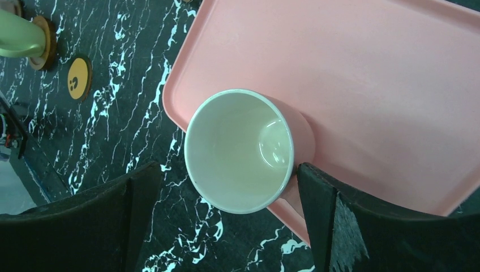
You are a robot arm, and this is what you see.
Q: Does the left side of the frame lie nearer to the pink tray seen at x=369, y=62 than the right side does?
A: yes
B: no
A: B: no
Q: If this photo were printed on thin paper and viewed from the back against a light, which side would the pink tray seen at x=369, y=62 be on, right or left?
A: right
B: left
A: B: left
